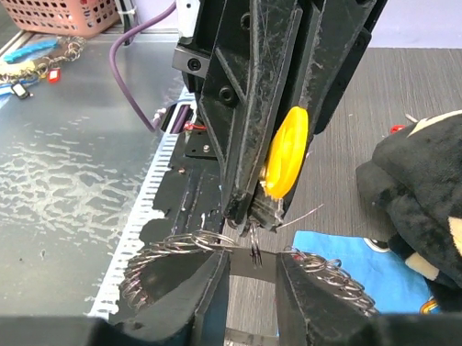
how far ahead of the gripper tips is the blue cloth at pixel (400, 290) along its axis roughly 4.4 inches
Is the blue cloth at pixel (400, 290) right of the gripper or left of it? right
